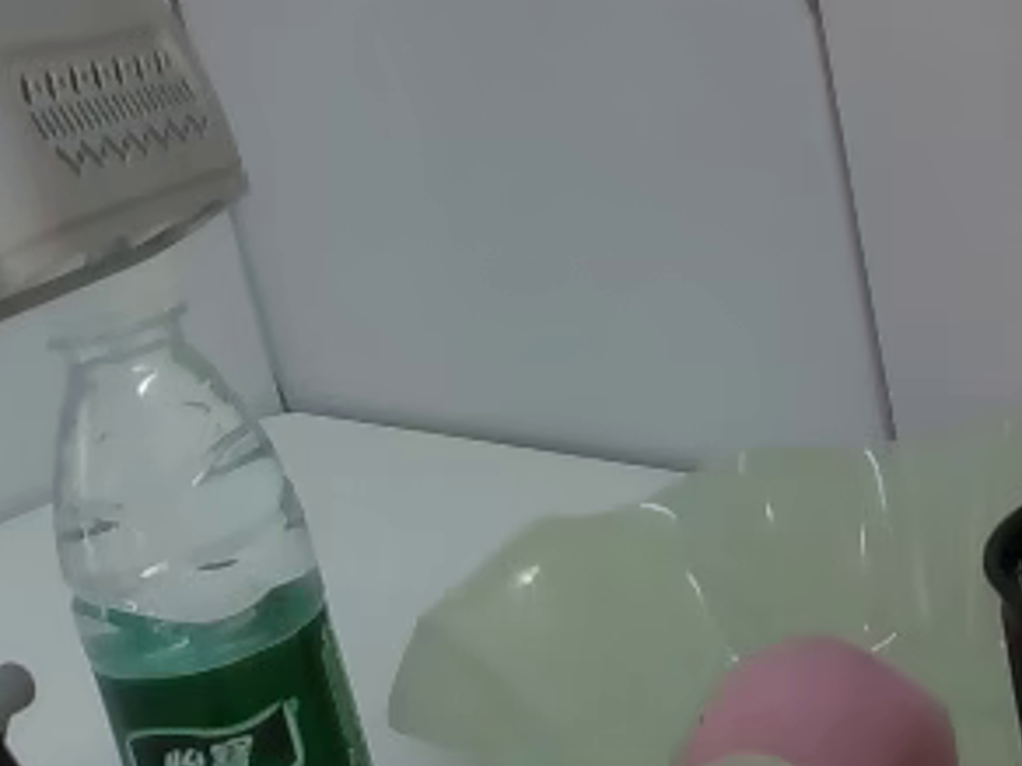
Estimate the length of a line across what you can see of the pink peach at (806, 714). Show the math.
Real size ≈ 5.4 cm
Endpoints: (709, 702), (952, 732)
Apparent size = sqrt((952 - 709)^2 + (732 - 702)^2) = 245 px
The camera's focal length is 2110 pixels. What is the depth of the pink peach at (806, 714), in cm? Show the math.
Depth = focal length * real size / apparent size = 2110 * 5.4 / 245 = 46.5 cm
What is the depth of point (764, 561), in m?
0.59
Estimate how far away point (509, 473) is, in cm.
84.7
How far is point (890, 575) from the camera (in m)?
0.58
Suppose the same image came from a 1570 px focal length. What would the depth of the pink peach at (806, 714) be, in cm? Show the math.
Depth = focal length * real size / apparent size = 1570 * 5.4 / 245 = 34.6 cm
